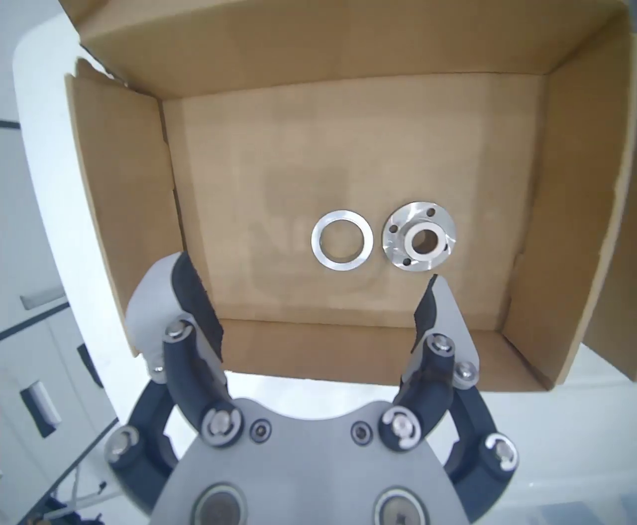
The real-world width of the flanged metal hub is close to 57 mm.
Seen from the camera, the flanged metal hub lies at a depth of 185 mm.
